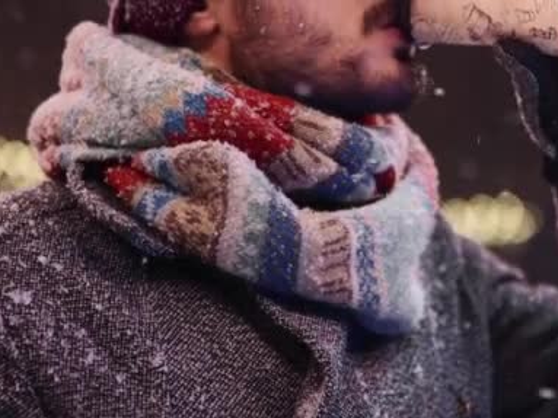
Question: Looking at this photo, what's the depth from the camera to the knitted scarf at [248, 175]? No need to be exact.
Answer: roughly 46 inches

